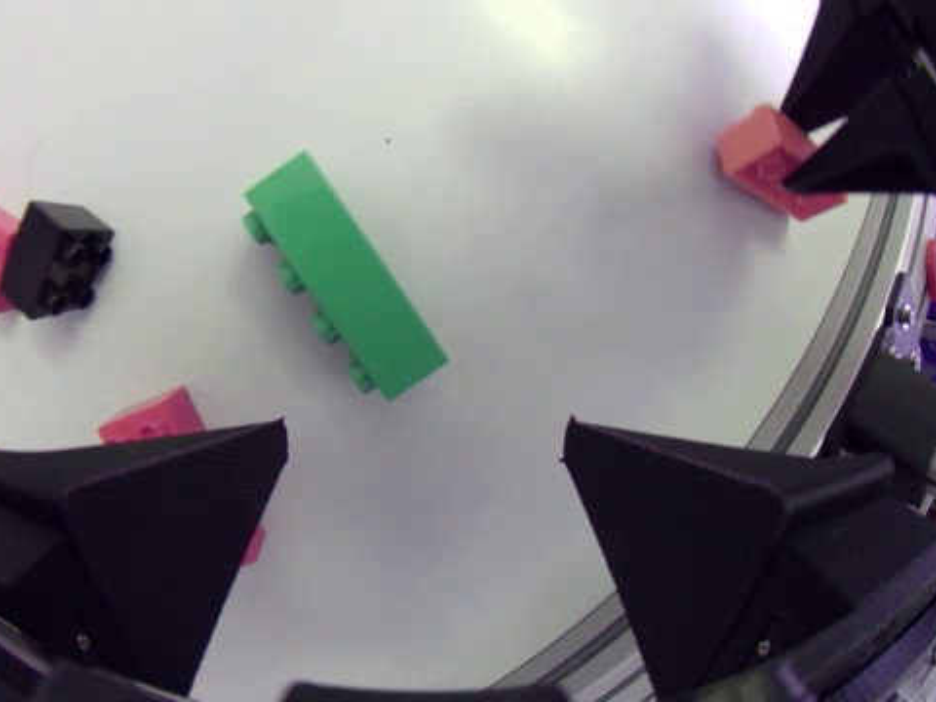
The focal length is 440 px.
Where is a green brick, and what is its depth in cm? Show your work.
Pixel: (297, 221)
Edge pixels: (267, 176), (410, 385)
Apparent span = sqrt((410 - 267)^2 + (385 - 176)^2) = 253 px
Actual span ≈ 6.2 cm
Distance = focal length * actual span / apparent span = 440 * 6.2 / 253 = 10.8 cm
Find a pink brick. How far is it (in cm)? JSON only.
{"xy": [765, 147], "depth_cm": 11.3}
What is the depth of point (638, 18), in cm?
13.2
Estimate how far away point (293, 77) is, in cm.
12.2
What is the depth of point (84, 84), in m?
0.111
